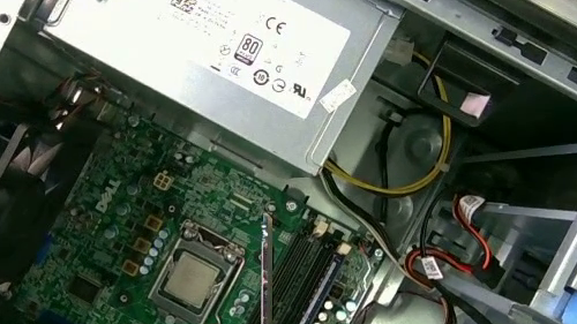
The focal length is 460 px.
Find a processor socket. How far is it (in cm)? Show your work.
Location: (200, 270)
Opposite edges: (176, 317), (217, 235)
Size in pixels = √((217 − 176)² + (317 − 235)²) = 92 px
True size ≈ 6.6 cm
Distance = focal length × true size ÷ size in pixels = 460 × 6.6 ÷ 92 = 33.0 cm
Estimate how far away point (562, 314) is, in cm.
19.2
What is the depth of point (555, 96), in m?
0.199
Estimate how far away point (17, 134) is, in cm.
19.3
